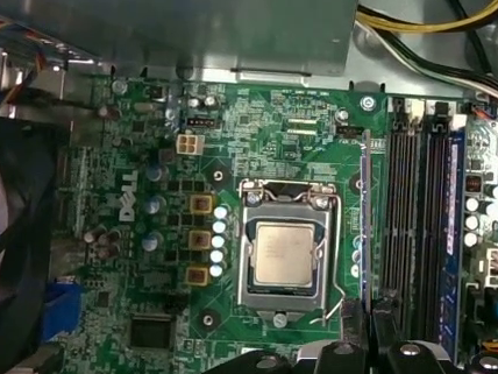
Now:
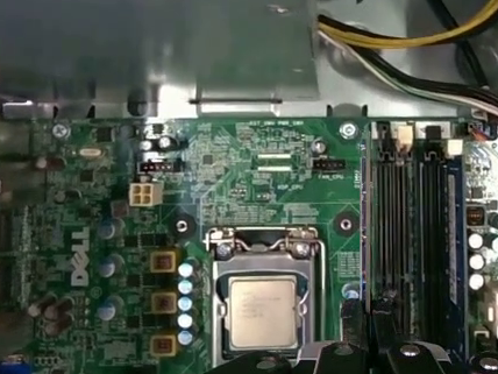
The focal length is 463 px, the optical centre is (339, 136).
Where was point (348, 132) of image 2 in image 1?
[367, 104]
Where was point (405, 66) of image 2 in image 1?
[421, 51]
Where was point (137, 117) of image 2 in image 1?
[184, 79]
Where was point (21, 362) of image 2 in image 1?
[73, 283]
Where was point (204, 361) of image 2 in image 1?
[229, 294]
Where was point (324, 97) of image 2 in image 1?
[347, 74]
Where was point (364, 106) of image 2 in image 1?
[382, 84]
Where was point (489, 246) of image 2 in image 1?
[483, 211]
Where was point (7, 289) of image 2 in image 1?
[64, 219]
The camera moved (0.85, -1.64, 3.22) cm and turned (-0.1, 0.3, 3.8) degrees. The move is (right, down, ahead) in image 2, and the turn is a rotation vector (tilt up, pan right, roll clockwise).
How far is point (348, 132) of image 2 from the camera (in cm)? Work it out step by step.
In image 1: (367, 104)
Lens distortion: small
Without the rotation = (367, 104) rotated by (0.1, -0.3, -3.8) degrees = (362, 101)
Shift in y = 101 - 132 = -31 px
Pixels from centre = 101 - 136 = -35 px
Depth = (focal length * move down - pixels from centre * move ahead) / shift = (463 * (-1.64) - (-35) * 3.22) / (-31) = (-759.32 - (-112.7)) / (-31) = -646.62 / (-31) = 20.9 cm
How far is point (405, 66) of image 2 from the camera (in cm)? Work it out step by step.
In image 1: (421, 51)
Lens distortion: small
Without the rotation = (421, 51) rotated by (0.1, -0.3, -3.8) degrees = (413, 45)
Shift in y = 45 - 66 = -21 px
Pixels from centre = 45 - 136 = -91 px
Depth = (focal length * move down - pixels from centre * move ahead) / shift = (463 * (-1.64) - (-91) * 3.22) / (-21) = (-759.32 - (-293.02)) / (-21) = -466.3 / (-21) = 22.2 cm
